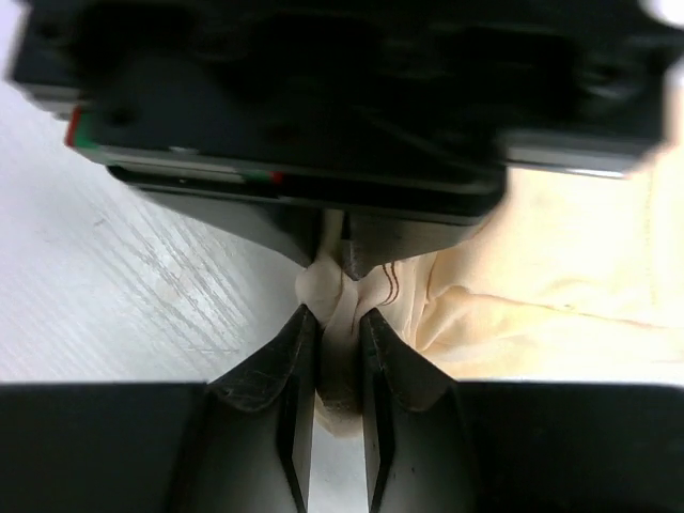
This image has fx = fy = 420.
Query: Need depth of the pale peach cloth at pixel column 563, row 288 from the camera.
Result: Estimated at 0.156 m.
Query: How far must the arm move sideways so the gripper is aligned with the pale peach cloth at pixel column 563, row 288?
Result: It's 0.086 m right.
